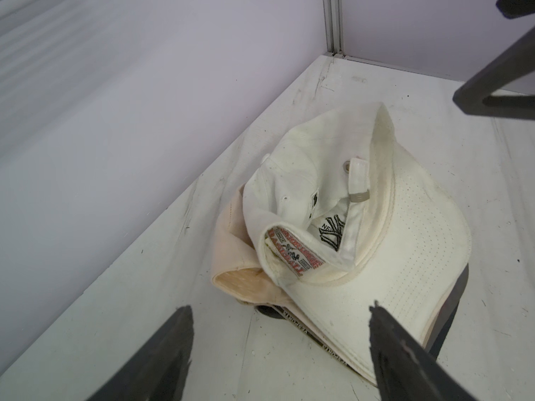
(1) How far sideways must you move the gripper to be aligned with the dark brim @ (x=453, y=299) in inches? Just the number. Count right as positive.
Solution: 7.0
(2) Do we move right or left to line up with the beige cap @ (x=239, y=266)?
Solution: left
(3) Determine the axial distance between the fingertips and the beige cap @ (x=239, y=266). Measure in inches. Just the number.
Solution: 2.7
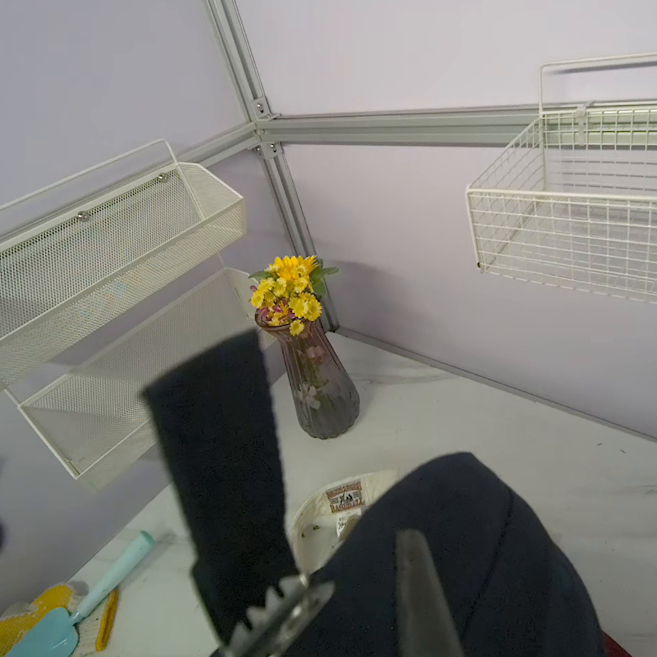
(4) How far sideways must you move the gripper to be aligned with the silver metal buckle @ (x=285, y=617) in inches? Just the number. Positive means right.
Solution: -0.7
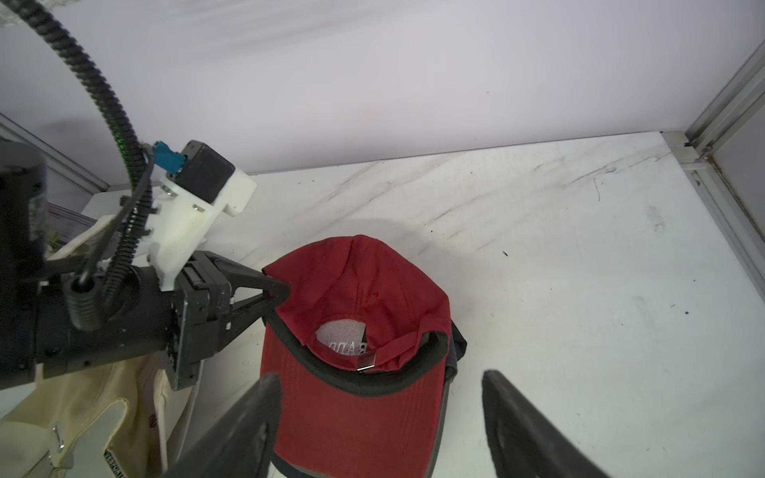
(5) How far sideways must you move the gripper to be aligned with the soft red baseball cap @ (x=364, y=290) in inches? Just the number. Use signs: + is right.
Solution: -0.7
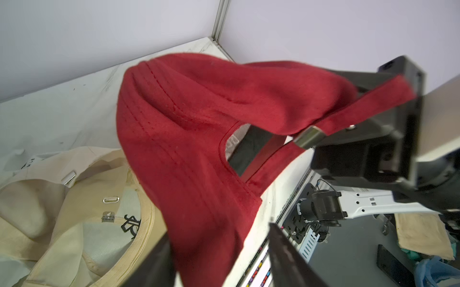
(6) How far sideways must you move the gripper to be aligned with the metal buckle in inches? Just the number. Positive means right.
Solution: 2.5
